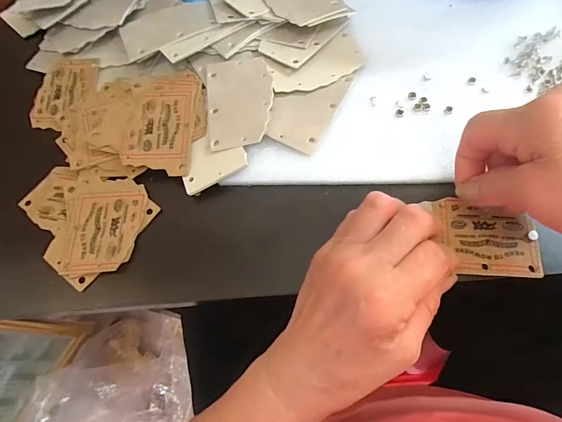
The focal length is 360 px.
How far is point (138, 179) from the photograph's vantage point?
299mm

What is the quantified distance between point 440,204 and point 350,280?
0.113 m

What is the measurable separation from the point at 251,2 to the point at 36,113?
0.217 m

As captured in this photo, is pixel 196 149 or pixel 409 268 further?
pixel 196 149

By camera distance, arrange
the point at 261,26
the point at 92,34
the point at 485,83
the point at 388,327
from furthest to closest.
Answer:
1. the point at 92,34
2. the point at 261,26
3. the point at 485,83
4. the point at 388,327

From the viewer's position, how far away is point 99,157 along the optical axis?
0.992ft

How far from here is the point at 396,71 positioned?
0.299 metres

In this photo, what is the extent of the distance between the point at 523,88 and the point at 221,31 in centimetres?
25.8

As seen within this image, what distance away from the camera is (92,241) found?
11.00 inches

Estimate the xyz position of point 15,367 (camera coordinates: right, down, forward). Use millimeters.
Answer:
(-510, 303, 741)

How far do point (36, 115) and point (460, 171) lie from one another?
0.362m

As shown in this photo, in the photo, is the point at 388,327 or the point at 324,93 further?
the point at 324,93

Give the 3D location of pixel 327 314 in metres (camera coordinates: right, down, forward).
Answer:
(0.026, 0.057, 0.192)

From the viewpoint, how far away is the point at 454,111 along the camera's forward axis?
0.896ft

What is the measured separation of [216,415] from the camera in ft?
0.718

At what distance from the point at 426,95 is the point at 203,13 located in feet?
0.694

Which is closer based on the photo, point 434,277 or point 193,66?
point 434,277

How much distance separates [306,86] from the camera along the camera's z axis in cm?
29.6

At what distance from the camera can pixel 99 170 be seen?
0.994 ft

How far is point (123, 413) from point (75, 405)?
4.87 inches

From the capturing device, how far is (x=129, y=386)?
81.2 centimetres

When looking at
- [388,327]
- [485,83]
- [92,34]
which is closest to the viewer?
[388,327]

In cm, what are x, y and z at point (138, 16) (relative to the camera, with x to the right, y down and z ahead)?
(-13.4, -18.3, 35.1)
